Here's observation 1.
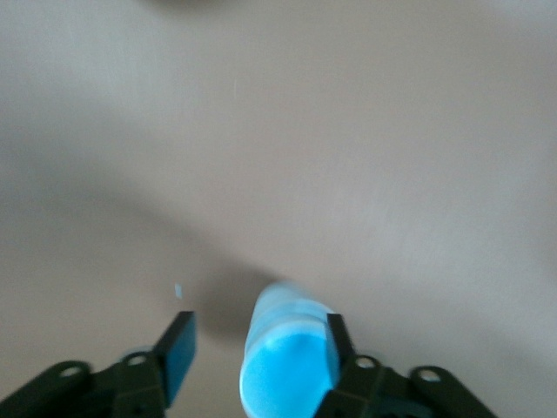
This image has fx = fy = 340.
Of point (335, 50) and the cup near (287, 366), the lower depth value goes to the cup near (287, 366).
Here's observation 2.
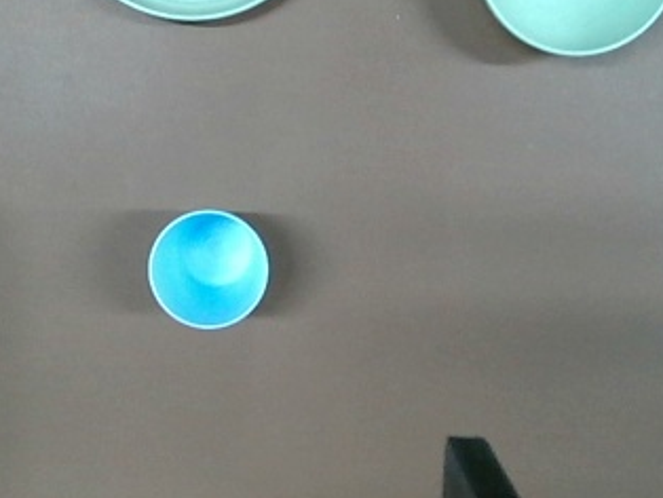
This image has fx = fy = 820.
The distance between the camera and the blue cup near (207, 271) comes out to 59 centimeters.
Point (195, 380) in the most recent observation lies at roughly 62 centimeters from the camera.
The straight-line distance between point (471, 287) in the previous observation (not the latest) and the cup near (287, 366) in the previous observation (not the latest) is 24 centimeters.
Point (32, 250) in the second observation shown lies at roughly 59 centimeters from the camera.
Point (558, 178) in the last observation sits 61 centimeters from the camera.
